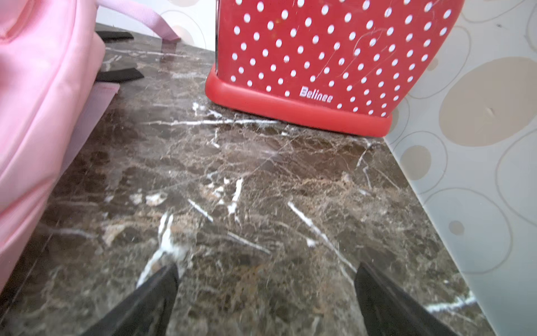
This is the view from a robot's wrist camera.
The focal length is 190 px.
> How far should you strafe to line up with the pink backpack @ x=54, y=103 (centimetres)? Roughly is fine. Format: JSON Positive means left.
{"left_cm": 14}
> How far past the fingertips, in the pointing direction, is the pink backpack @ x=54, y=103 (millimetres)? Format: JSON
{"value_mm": 67}
